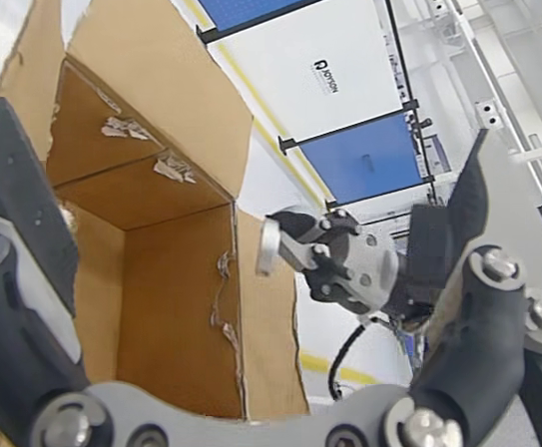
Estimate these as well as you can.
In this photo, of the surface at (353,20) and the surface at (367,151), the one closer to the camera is the surface at (353,20).
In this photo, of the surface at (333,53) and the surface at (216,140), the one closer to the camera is the surface at (216,140).
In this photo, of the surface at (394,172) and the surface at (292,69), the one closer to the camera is the surface at (292,69).
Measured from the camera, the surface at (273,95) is 11 ft away.
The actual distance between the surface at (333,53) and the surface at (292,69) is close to 1 ft.
